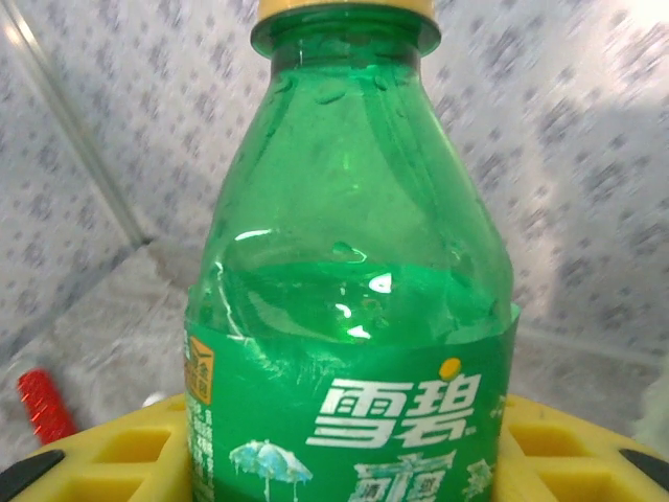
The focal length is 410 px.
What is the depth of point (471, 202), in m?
0.073
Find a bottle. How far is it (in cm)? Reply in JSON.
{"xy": [351, 316], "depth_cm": 5.8}
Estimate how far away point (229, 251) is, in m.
0.066
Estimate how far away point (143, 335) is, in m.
0.670
